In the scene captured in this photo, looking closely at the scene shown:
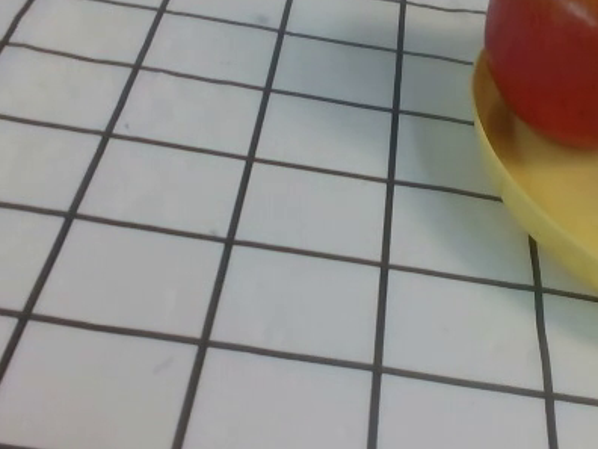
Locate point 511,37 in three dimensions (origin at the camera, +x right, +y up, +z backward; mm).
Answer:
(70, 62, -296)

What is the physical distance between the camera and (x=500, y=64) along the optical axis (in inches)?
12.07

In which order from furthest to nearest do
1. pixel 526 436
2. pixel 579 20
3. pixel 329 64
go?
pixel 329 64, pixel 579 20, pixel 526 436

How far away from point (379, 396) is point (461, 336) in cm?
3.4

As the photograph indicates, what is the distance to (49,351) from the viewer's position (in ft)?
0.814

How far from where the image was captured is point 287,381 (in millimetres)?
247

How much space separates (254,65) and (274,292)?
4.48 inches

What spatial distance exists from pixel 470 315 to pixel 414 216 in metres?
0.043

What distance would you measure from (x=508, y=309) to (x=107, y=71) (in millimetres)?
169

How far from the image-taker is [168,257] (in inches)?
10.84

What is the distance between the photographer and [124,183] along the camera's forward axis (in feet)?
0.972

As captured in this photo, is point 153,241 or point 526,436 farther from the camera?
point 153,241

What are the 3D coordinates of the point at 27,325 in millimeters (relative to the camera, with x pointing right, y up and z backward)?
(-73, -27, -254)

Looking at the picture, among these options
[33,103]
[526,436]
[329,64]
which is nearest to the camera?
[526,436]

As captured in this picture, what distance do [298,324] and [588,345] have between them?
8.6cm

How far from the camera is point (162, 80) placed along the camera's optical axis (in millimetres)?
336

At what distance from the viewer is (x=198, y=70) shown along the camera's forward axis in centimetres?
34.4

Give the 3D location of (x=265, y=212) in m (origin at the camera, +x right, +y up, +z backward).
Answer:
(-0.011, 0.004, -0.293)

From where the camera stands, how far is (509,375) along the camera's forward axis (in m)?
0.255

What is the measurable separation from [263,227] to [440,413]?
83 millimetres

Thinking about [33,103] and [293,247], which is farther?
[33,103]

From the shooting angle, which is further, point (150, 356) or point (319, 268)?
point (319, 268)

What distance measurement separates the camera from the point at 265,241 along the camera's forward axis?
0.284 meters
